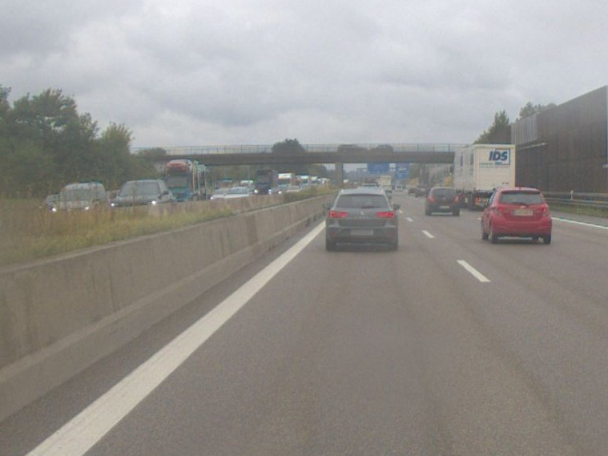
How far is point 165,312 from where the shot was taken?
49.1 feet

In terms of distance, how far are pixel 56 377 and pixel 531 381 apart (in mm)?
3667

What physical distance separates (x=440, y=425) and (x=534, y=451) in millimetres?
965

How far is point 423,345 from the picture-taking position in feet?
40.7

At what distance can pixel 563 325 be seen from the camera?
14369 mm

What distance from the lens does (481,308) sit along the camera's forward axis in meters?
16.2

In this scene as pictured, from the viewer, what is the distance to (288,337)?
13099mm

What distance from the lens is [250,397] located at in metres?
9.54

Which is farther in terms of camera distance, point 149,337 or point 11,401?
point 149,337

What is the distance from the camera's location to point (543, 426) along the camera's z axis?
8.26 m

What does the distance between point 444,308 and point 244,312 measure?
2558 mm

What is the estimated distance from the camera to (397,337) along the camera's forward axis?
13.1 m

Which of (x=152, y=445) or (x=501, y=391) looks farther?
(x=501, y=391)

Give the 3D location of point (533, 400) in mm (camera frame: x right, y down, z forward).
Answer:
(1662, 1189, 9329)

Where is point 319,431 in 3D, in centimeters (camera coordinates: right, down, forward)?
(10, 123, 824)

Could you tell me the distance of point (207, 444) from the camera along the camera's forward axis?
7831 millimetres

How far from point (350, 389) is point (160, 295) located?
17.7ft

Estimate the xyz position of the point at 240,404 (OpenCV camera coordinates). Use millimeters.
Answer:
(-441, 1193, 9319)

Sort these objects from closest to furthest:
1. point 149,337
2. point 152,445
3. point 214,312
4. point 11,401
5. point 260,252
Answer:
point 152,445 < point 11,401 < point 149,337 < point 214,312 < point 260,252

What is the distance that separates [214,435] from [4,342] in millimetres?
1741

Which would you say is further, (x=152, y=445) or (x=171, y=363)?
(x=171, y=363)

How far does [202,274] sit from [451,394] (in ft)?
30.8

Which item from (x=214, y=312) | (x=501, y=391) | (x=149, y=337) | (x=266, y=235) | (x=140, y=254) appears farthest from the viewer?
(x=266, y=235)
